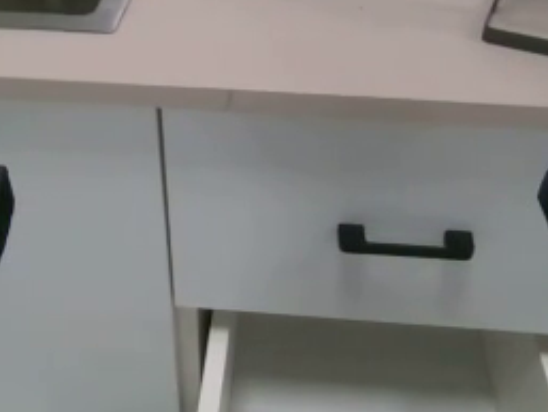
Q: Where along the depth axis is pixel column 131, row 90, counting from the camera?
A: Roughly 45.5 centimetres
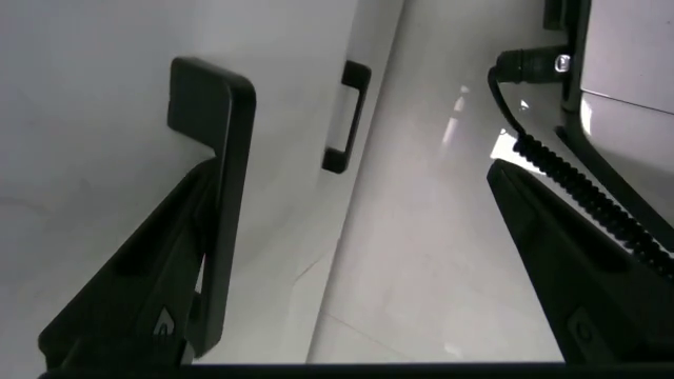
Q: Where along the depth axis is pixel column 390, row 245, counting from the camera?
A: Roughly 52.4 centimetres
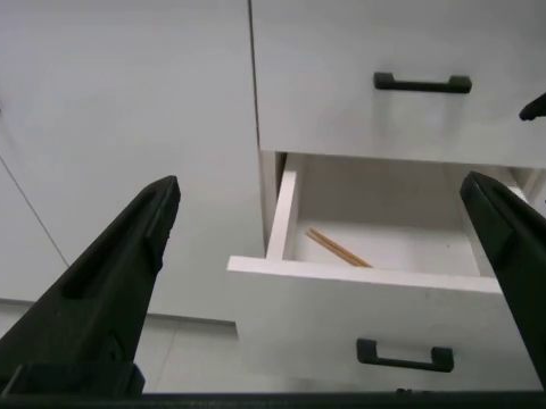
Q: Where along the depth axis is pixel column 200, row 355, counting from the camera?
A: Roughly 80.1 centimetres
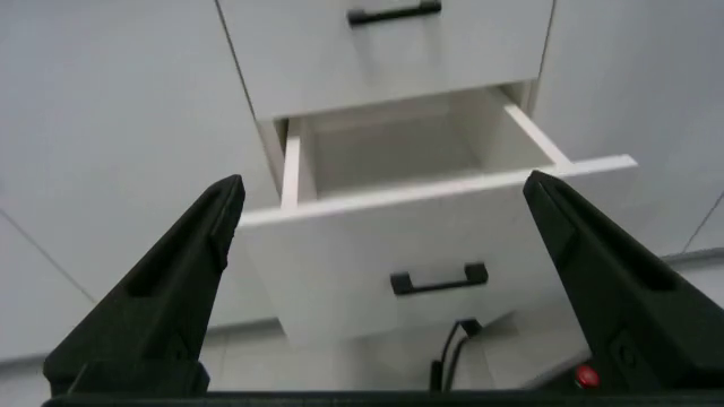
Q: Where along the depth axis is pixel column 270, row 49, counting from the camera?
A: Roughly 41.9 centimetres
